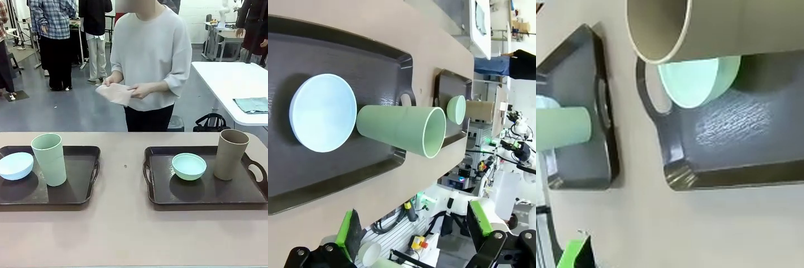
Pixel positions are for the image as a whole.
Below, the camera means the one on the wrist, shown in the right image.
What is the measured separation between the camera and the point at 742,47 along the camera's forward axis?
0.320m

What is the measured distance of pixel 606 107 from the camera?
2.535ft

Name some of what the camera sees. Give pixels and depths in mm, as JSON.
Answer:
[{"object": "tan cup", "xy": [731, 7], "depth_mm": 290}]

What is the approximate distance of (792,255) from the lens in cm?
45.3

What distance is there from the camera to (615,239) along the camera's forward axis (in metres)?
0.834

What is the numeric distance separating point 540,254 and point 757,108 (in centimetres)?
423.3

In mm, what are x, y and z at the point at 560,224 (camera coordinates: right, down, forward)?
(-274, 223, 1136)

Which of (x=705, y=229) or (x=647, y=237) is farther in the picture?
(x=647, y=237)

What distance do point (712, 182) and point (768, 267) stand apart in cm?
11.1

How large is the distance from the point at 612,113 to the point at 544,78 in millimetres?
369

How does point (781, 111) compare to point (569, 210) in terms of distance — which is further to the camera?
point (569, 210)

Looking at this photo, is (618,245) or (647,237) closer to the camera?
(647,237)

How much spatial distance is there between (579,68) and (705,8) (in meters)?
0.633

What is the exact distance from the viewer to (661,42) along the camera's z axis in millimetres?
342

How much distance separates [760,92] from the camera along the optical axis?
460 millimetres

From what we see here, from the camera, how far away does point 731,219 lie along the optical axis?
531mm

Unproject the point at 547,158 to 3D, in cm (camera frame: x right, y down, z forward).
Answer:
(-30.1, 6.0, 112.9)

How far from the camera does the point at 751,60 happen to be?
18.36 inches
